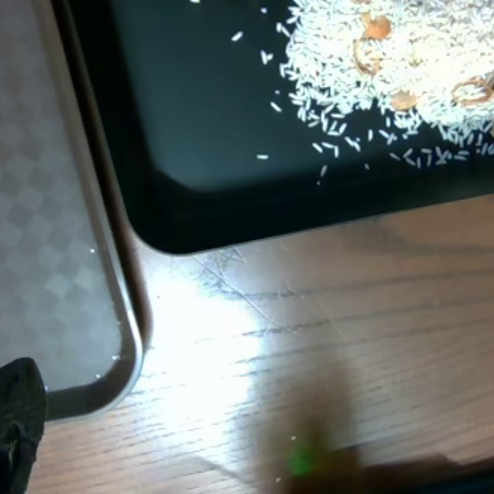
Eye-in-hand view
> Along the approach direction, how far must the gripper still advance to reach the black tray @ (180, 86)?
19 centimeters
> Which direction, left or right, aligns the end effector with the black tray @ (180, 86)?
Left
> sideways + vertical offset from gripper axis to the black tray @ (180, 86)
Left by 4 centimeters; up by 3 centimeters
